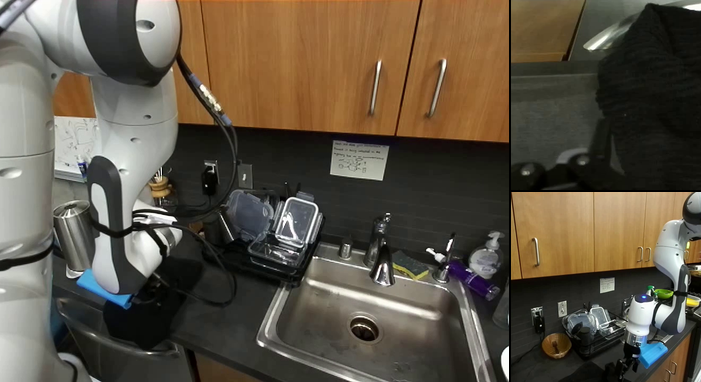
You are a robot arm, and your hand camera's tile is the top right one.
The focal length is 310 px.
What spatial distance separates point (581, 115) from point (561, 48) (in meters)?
0.169

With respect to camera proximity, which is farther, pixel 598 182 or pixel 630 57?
pixel 630 57

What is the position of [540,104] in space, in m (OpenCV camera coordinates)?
(-0.055, 0.008, 0.268)

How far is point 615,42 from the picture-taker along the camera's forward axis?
317mm

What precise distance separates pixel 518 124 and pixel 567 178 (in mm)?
175

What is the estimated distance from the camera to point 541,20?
2.023 ft

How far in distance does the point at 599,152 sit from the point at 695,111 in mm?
112

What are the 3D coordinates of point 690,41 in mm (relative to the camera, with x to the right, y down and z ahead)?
(70, -45, 253)

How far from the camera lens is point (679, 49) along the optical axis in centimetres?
25.2

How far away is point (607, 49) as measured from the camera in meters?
0.323

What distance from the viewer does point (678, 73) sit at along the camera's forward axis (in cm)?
20.9

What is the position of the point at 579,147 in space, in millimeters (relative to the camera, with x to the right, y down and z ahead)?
(-24, 48, 286)

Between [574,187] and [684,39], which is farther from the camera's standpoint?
[684,39]

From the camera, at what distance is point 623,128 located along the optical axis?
23.3 centimetres

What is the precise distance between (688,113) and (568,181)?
0.126m

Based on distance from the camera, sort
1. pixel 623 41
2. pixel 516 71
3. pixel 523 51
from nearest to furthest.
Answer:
pixel 623 41, pixel 516 71, pixel 523 51

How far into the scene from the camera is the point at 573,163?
0.114 m

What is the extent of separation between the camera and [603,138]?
13.4 centimetres

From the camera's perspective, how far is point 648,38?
0.227 m

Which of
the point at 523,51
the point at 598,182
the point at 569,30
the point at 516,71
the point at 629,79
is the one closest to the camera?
the point at 598,182

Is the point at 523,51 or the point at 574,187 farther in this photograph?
the point at 523,51
